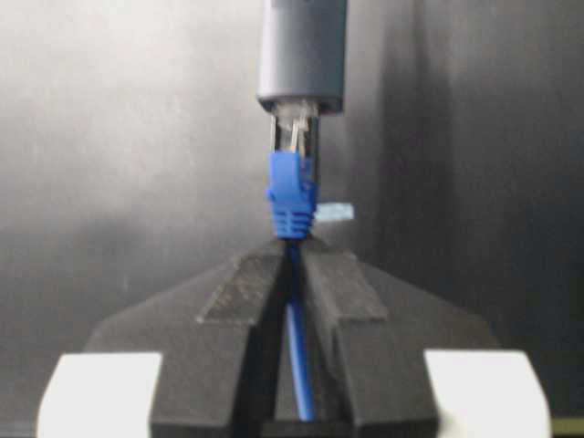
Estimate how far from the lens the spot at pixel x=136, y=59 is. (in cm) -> It's roughly 25.3 centimeters from the lens.
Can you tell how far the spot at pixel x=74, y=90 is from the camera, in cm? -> Its depth is about 25.3 centimeters.
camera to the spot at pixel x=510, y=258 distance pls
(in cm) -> Around 21.6 centimeters.
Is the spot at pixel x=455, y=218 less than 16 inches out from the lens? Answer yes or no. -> Yes.
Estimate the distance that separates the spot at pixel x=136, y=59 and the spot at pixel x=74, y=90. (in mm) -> About 30 millimeters, straight-line.
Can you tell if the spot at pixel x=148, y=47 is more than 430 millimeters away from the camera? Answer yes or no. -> No.
